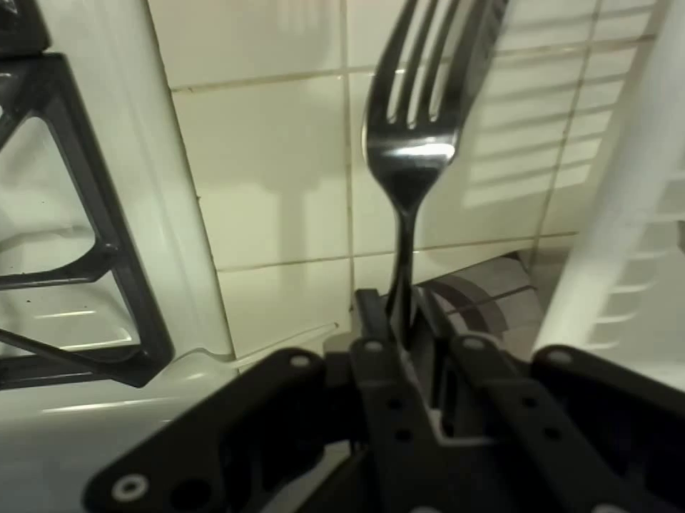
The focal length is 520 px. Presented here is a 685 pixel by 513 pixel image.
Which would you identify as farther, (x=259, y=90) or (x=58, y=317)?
(x=58, y=317)

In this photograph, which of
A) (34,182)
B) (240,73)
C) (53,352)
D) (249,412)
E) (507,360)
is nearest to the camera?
(249,412)

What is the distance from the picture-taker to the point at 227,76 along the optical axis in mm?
237

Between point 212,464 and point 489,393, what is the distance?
53 millimetres

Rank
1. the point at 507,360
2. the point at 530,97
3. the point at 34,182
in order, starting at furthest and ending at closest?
the point at 34,182 > the point at 530,97 > the point at 507,360

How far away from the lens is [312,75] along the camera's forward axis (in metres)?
0.242

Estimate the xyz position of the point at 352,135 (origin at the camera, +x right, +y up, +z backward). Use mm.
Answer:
(5, 61, -264)

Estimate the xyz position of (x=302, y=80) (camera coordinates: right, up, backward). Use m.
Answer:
(-0.019, 0.082, -0.243)

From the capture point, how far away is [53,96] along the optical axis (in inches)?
9.10

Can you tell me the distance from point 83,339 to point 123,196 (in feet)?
0.451

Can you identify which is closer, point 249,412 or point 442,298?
point 249,412

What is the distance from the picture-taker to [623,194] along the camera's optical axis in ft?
0.532

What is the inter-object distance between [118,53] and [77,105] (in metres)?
0.034

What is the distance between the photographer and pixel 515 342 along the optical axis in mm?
278

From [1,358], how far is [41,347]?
6.7 centimetres

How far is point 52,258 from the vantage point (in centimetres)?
32.2

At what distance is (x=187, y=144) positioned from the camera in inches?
10.10

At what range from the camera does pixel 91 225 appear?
0.935 ft

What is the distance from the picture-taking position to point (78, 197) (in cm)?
27.2

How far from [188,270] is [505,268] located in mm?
191

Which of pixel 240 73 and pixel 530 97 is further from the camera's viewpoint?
pixel 530 97

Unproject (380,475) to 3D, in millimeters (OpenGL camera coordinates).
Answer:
(6, -32, -77)

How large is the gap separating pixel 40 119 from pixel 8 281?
0.290ft
